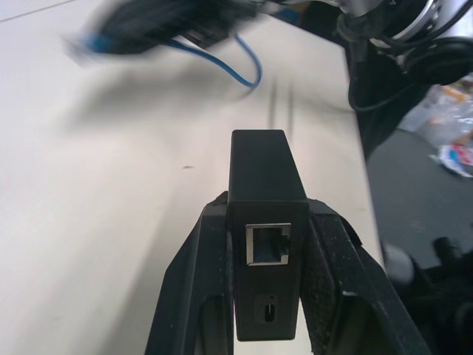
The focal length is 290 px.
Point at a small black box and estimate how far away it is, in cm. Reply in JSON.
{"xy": [268, 205], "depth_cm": 7.1}
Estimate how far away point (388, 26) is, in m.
0.273
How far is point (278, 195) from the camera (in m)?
0.073
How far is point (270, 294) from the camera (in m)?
0.080
